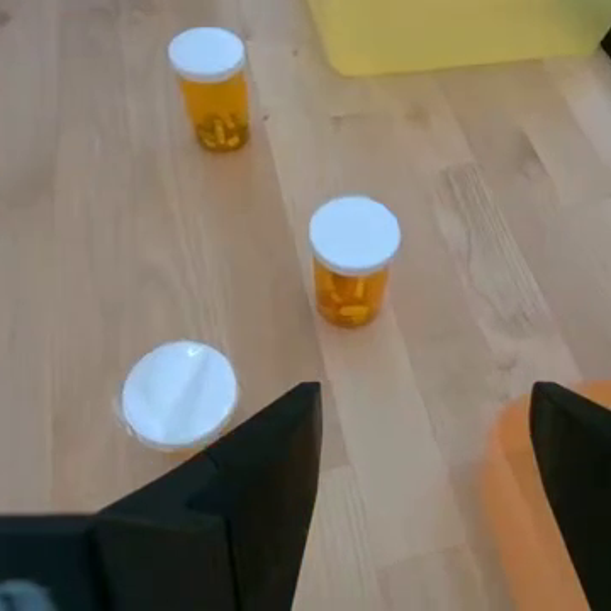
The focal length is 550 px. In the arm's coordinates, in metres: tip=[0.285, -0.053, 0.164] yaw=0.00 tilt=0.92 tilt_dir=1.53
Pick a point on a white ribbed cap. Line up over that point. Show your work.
White ribbed cap: pixel (179, 391)
Spot straight below the gripper: (372, 545)
Offset right in the image ~ -0.082 m
Offset up in the image ~ 0.046 m
Image right, in the arm's axes = (cos(yaw), sin(yaw)) = (cos(0.00), sin(0.00)) = (1.000, 0.000)
Image up, in the arm's axes = (-sin(yaw), cos(yaw)) = (0.000, 1.000)
Move = offset right * image right + offset up * image up = -0.082 * (1.000, 0.000) + 0.046 * (0.000, 1.000) = (-0.082, 0.046) m
Goal = tip + move = (0.285, -0.053) + (-0.082, 0.046) = (0.203, -0.007) m
Distance to move = sqrt((-0.082)**2 + 0.046**2) = 0.094 m
Lined up to begin with (within 0.02 m)? 0.094 >= 0.02, so no
